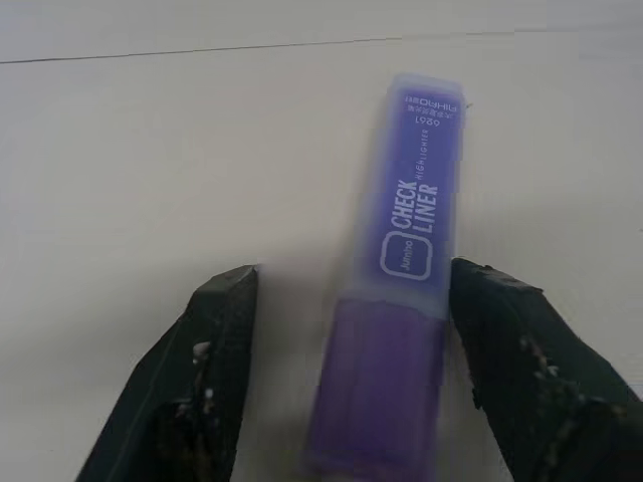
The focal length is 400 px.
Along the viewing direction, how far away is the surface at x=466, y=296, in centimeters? approx. 9.4 centimetres
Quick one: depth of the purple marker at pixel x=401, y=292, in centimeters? approx. 9.1 centimetres
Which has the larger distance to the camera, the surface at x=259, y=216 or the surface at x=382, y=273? the surface at x=259, y=216
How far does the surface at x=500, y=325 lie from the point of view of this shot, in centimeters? approx. 7.8 centimetres
